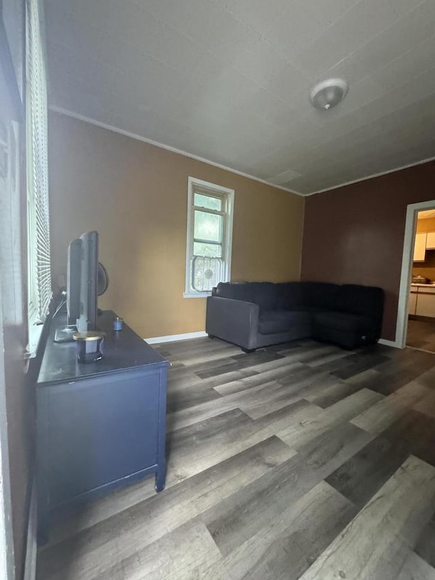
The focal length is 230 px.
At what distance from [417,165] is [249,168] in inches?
95.9

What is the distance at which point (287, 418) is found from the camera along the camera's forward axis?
1.69 m

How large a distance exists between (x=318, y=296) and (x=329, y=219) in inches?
60.4

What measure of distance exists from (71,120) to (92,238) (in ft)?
7.89

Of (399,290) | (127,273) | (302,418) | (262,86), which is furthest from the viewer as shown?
(399,290)

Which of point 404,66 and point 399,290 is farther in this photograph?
point 399,290

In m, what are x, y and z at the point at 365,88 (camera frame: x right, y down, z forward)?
(1.32, -1.80, 2.06)

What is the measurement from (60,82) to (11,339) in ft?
8.79

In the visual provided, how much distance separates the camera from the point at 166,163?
3.17 metres

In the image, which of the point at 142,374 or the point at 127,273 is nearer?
the point at 142,374

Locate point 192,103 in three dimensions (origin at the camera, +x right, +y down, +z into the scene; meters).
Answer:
(-0.25, -1.87, 2.32)

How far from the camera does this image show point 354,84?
2.01 m

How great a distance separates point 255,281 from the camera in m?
4.27

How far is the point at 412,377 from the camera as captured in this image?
247 cm

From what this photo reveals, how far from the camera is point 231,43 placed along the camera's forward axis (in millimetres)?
1694

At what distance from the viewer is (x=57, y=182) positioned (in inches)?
97.0

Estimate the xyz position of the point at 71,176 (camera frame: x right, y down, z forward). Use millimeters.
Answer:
(-1603, -1248, 2539)

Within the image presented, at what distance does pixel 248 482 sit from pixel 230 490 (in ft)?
0.34

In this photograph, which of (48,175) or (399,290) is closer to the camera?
(48,175)

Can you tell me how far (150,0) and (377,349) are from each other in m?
4.30

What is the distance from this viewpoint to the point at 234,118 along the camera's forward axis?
2524mm

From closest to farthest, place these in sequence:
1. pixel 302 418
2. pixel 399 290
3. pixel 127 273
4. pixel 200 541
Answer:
pixel 200 541
pixel 302 418
pixel 127 273
pixel 399 290

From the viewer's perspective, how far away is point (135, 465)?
1063 millimetres
